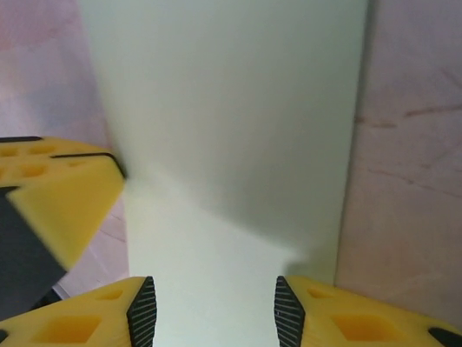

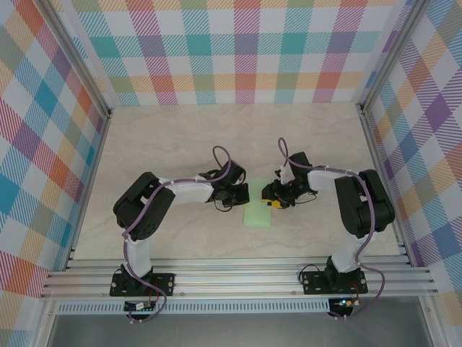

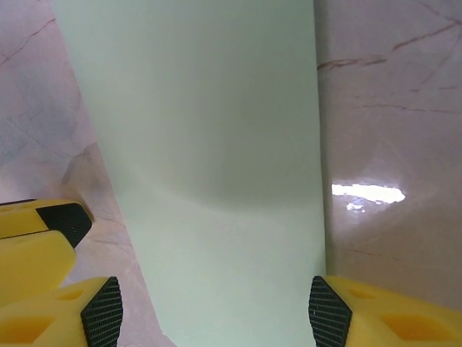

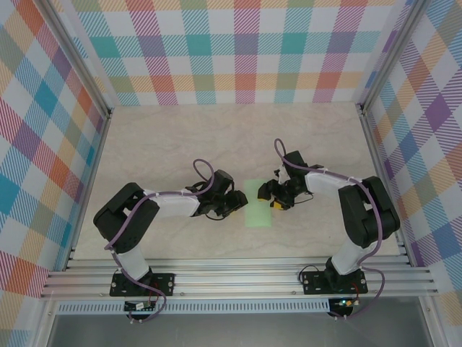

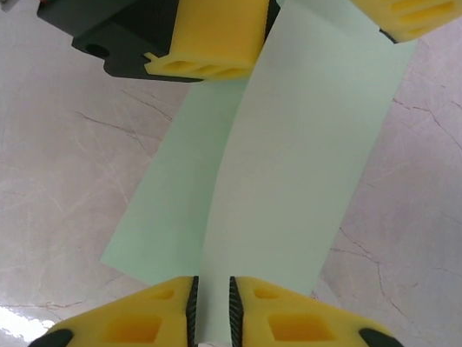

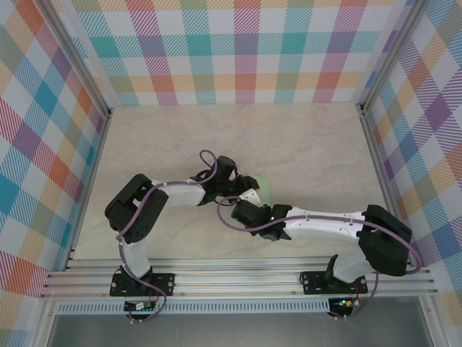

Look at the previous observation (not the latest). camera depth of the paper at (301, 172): 17 cm
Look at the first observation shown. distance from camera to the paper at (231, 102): 8 cm
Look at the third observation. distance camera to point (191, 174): 11 cm
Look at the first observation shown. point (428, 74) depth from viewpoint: 5 cm
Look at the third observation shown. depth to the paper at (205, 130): 10 cm
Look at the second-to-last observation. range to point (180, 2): 9 cm
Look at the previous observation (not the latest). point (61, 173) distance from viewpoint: 14 cm
